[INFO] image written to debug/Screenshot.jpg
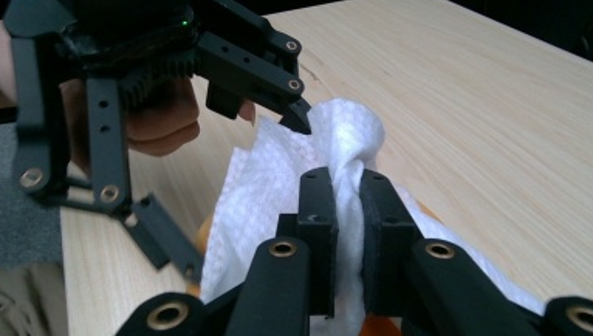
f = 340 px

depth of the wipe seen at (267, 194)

115 millimeters

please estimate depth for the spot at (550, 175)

274 millimeters

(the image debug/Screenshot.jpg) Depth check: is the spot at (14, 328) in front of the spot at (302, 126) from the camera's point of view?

No

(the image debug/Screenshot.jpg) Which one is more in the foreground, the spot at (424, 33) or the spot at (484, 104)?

The spot at (484, 104)

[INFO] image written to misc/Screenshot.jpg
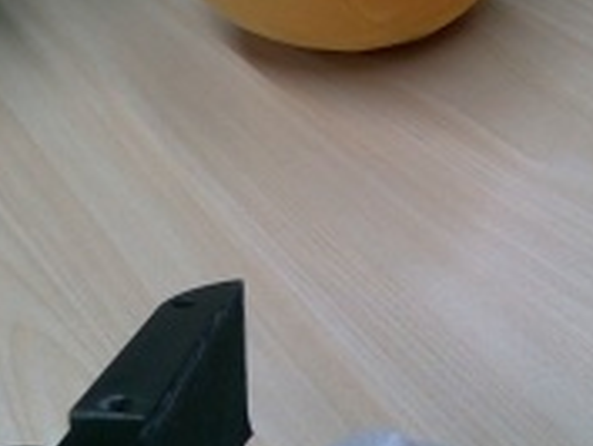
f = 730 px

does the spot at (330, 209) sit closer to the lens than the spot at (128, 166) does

Yes

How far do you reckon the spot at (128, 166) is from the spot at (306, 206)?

72 millimeters

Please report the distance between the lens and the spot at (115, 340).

217 millimeters

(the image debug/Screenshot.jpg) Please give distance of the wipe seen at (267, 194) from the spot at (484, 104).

322 millimeters

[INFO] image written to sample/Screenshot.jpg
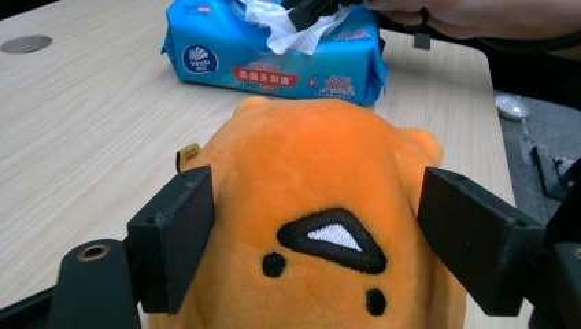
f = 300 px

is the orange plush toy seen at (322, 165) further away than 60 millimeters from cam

Yes

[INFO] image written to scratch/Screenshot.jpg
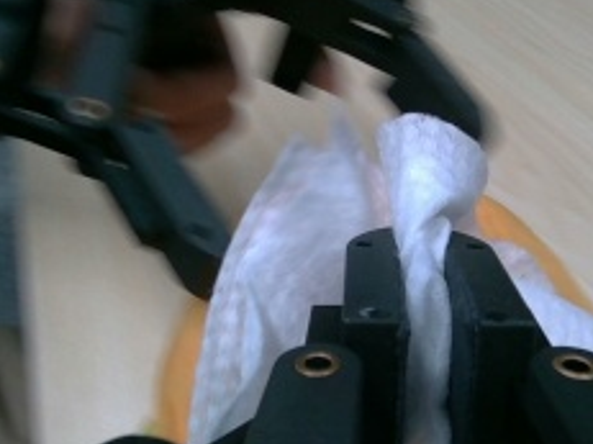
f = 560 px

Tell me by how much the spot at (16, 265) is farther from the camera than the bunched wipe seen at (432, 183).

1069 millimeters

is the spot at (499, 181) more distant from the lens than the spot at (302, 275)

Yes

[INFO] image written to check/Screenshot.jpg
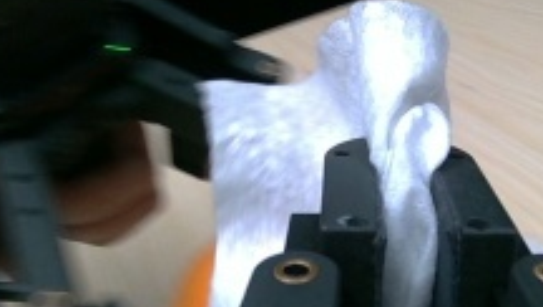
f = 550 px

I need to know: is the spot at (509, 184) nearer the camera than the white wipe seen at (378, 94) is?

No

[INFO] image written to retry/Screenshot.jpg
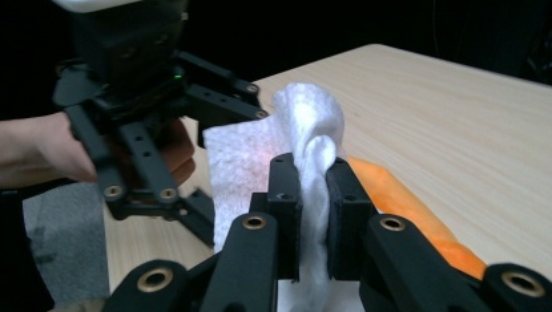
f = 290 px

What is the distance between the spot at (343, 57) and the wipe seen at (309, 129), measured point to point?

565 millimeters

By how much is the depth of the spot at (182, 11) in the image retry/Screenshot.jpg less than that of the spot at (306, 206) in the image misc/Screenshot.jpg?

90 millimeters

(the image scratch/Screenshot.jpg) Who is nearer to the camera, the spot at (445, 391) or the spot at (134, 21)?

The spot at (445, 391)

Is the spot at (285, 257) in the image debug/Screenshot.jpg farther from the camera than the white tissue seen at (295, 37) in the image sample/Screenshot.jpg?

No

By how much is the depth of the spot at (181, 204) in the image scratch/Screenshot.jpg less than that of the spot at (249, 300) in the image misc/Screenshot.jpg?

96 millimeters

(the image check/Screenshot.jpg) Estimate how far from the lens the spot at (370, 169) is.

89 millimeters

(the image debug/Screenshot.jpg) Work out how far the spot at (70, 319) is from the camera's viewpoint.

194 millimeters

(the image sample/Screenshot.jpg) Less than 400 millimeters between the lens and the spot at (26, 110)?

Yes

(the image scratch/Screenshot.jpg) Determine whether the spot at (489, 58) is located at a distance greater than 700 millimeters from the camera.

No

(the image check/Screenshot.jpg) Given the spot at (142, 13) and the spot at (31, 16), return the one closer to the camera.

The spot at (31, 16)

